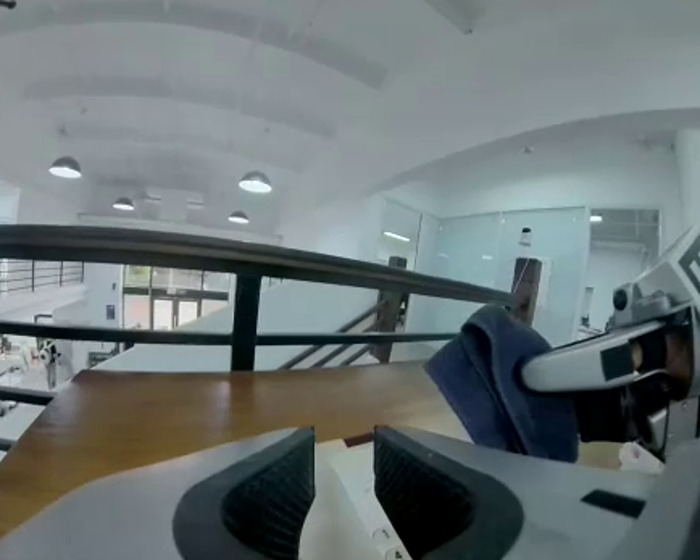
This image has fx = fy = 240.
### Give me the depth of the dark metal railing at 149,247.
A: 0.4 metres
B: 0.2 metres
A

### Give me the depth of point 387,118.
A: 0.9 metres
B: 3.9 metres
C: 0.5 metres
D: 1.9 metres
B

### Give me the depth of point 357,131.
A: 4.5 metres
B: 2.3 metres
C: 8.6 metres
A

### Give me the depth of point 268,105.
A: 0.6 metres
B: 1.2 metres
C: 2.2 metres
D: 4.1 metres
D

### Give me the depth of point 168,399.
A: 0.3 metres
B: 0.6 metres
A

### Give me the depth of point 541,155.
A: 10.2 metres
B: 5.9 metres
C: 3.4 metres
C

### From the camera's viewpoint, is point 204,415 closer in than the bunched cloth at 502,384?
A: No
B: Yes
A

